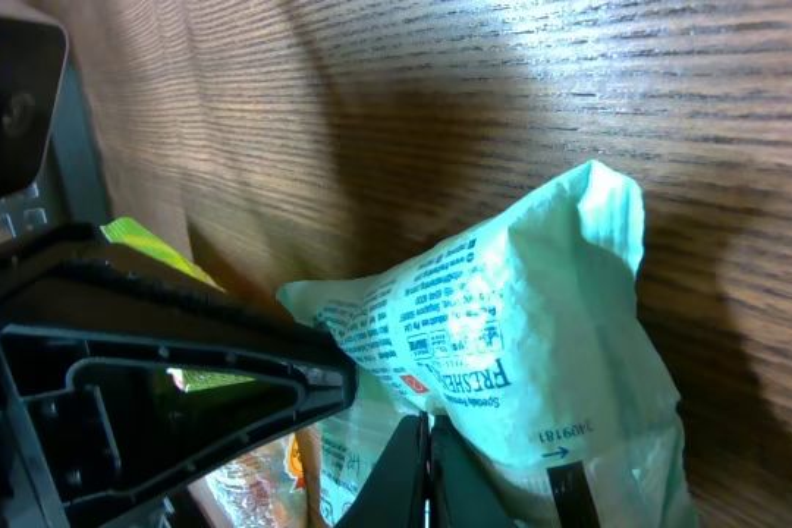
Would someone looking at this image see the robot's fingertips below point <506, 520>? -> No.
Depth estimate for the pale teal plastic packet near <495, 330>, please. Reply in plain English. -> The pale teal plastic packet near <495, 330> lies at roughly 0.068 m from the camera.
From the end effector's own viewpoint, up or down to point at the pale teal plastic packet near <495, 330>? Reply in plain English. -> Pointing the TCP at the pale teal plastic packet near <495, 330> means moving it in the image up.
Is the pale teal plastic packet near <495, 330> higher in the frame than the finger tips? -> Yes.
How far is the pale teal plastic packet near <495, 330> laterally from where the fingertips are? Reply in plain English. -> Relative to the jaws, the side-to-side position of the pale teal plastic packet near <495, 330> is 0.010 m to the right.
